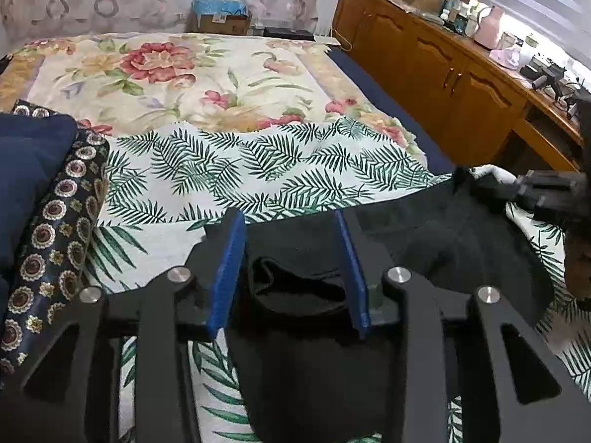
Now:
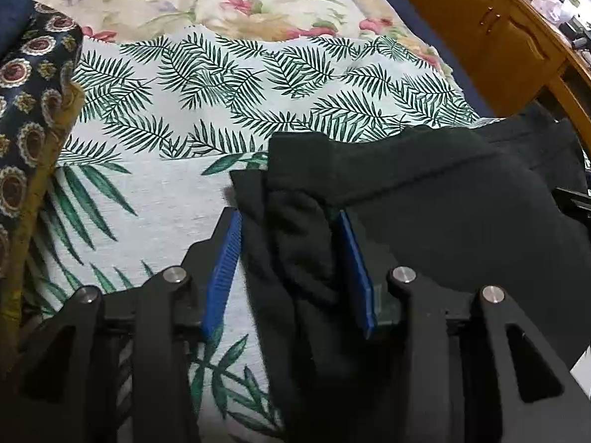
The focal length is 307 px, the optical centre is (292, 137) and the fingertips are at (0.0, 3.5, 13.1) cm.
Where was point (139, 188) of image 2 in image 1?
[149, 239]
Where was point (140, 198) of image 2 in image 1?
[150, 244]
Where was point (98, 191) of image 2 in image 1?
[123, 240]
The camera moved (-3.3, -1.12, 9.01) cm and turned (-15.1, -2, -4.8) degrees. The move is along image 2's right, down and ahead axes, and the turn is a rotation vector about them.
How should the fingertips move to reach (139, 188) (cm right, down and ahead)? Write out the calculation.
In image 1: (149, 239)
Lens distortion: too large to triangulate
Depth: about 12.1 cm
Right of the camera: about -6.7 cm
Down from the camera: about 2.2 cm
Offset = (right, down, depth) - fingertips = (-6.7, 2.2, 12.1) - (0.0, 3.5, 13.1) = (-6.7, -1.3, -1.0) cm
Between the fingers? no
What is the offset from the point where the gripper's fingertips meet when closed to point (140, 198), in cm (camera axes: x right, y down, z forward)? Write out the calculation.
In image 1: (150, 244)
Lens distortion: too large to triangulate
Depth: about 11.8 cm
Right of the camera: about -6.5 cm
Down from the camera: about 2.6 cm
Offset = (right, down, depth) - fingertips = (-6.5, 2.6, 11.8) - (0.0, 3.5, 13.1) = (-6.5, -0.9, -1.3) cm
Between the fingers? no
